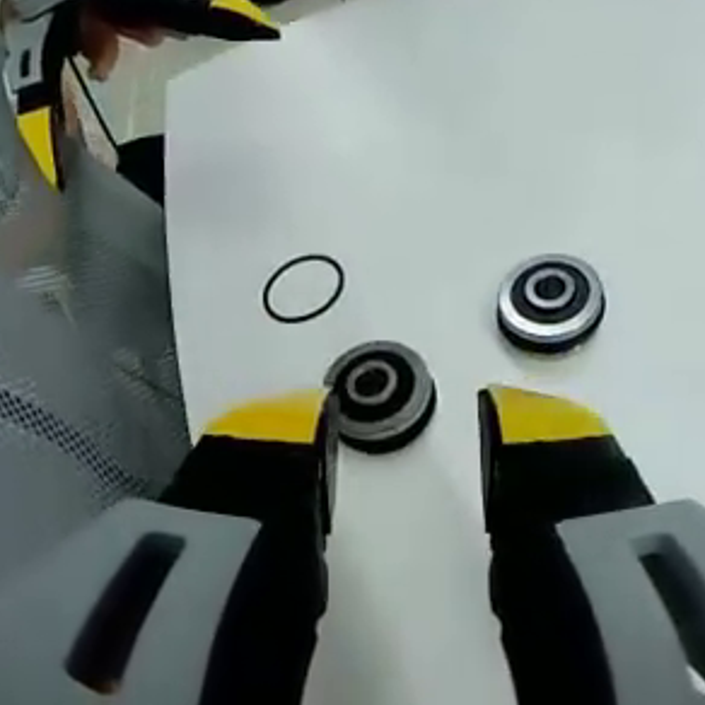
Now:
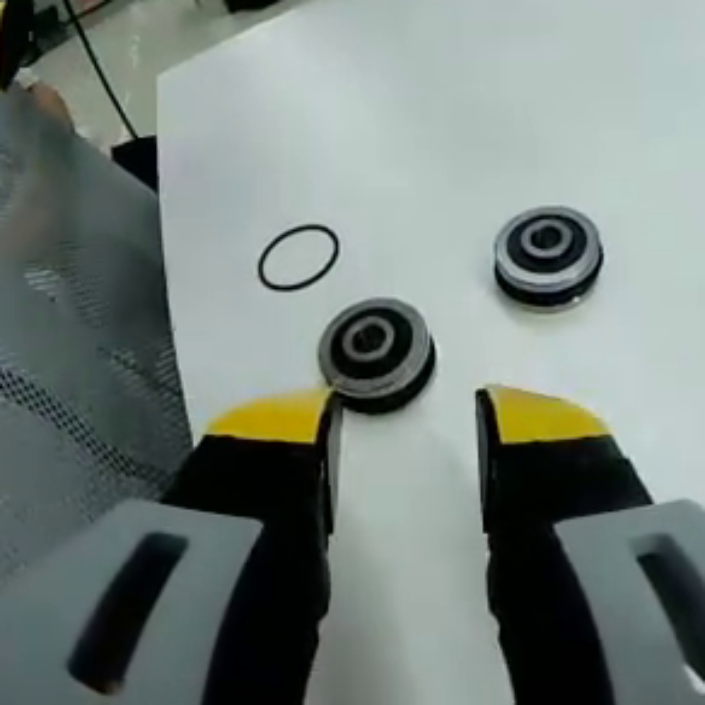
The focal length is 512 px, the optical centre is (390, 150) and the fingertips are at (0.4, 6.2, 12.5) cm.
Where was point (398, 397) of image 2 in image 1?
[398, 439]
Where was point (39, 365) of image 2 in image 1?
[47, 390]
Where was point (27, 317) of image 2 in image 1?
[34, 339]
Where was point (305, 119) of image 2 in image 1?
[313, 140]
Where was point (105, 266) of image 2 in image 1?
[109, 283]
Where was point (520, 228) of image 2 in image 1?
[524, 276]
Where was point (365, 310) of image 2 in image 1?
[369, 352]
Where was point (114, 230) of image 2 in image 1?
[119, 243]
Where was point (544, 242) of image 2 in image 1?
[547, 292]
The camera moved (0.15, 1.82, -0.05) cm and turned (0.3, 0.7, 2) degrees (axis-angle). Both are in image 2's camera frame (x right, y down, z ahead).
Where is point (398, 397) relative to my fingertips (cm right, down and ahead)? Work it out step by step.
Same point in image 1: (398, 439)
Lens distortion: too large to triangulate
Estimated depth ≈ 15.9 cm
Right of the camera ≈ 0.3 cm
Down from the camera ≈ 8.3 cm
Offset = (right, down, depth) - fingertips = (0.3, 8.3, 15.9) - (0.4, 6.2, 12.5) = (-0.1, 2.1, 3.4) cm
Between the fingers? no
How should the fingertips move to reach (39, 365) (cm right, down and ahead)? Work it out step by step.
Same point in image 1: (47, 390)
Lens distortion: too large to triangulate
Estimated depth ≈ 16.9 cm
Right of the camera ≈ -15.2 cm
Down from the camera ≈ 9.3 cm
Offset = (right, down, depth) - fingertips = (-15.2, 9.3, 16.9) - (0.4, 6.2, 12.5) = (-15.6, 3.1, 4.4) cm
Between the fingers? no
